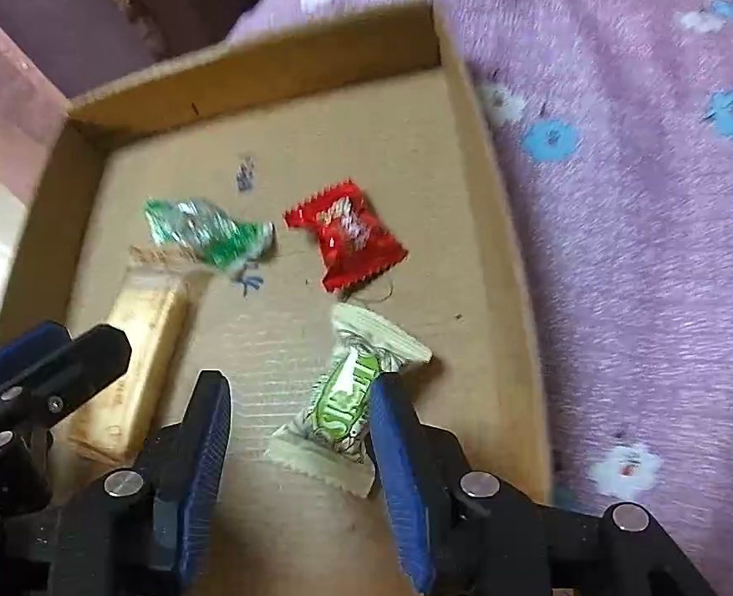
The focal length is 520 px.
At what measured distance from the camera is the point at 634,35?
0.19 m

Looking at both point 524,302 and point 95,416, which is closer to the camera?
point 524,302

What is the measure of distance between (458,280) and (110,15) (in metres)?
1.05

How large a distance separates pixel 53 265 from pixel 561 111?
0.24 metres

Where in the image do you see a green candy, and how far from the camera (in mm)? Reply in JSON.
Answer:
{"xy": [206, 232], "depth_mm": 193}

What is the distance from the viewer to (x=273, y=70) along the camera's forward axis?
0.22 m

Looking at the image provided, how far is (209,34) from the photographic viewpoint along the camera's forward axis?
1.16 meters

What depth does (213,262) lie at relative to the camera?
7.73 inches

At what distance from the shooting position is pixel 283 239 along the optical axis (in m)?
0.20

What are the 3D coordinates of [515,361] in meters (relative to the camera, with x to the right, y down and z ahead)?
(0.042, 0.018, 0.141)

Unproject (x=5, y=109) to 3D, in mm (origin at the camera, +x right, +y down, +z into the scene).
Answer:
(-696, -360, 765)

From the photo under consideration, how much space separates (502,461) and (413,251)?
3.20 inches

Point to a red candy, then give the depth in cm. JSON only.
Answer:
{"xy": [346, 232], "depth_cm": 17.8}

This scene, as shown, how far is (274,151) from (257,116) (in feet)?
0.09

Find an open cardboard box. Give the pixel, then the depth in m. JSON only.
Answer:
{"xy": [494, 193], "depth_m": 0.151}

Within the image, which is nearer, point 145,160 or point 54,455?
point 54,455

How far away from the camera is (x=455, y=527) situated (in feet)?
0.25

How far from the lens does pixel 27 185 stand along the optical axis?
941 millimetres

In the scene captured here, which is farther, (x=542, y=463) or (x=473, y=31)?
(x=473, y=31)

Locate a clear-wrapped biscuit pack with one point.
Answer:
(135, 361)

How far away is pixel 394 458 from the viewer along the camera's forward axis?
0.10 meters

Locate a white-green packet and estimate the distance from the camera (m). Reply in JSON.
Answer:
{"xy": [346, 396], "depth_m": 0.149}
